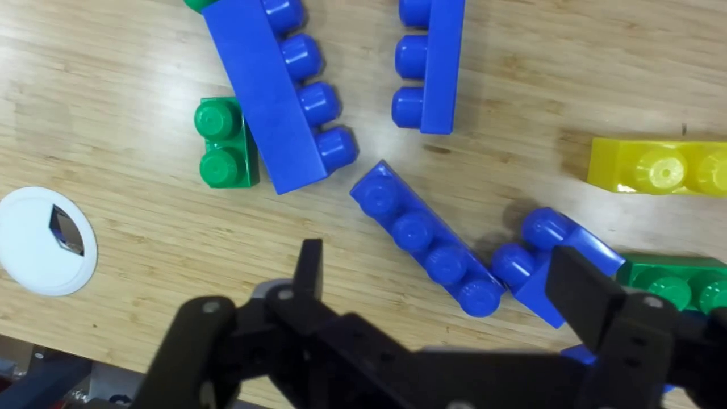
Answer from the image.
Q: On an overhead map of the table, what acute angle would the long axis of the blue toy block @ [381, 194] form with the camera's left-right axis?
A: 45 deg
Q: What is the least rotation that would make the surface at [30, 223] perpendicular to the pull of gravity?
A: 0 deg
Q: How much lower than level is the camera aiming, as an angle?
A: 77 deg
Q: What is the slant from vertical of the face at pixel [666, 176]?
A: 83 deg
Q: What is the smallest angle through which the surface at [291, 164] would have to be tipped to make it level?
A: 1 deg
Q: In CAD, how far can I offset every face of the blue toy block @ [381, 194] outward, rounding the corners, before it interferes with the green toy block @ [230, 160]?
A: 69 mm
